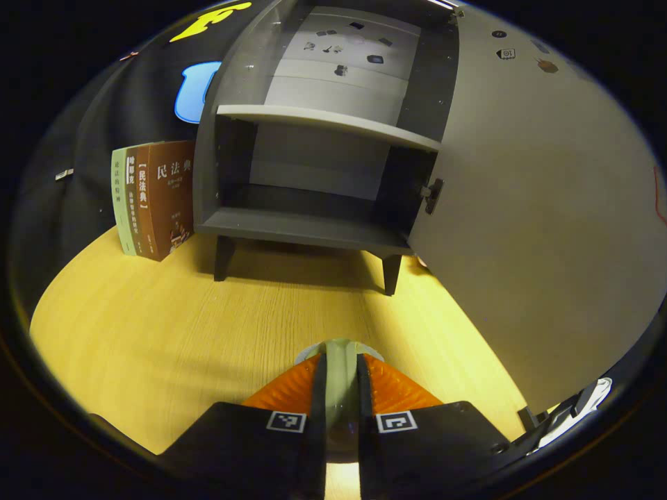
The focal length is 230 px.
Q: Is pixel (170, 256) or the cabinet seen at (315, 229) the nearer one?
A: cabinet seen at (315, 229)
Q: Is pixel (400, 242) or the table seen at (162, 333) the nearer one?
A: table seen at (162, 333)
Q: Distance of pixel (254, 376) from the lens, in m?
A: 0.233
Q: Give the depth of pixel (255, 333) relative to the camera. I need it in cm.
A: 29.8
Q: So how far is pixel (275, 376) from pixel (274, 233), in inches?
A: 9.0
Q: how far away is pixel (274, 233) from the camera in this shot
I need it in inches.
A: 12.4
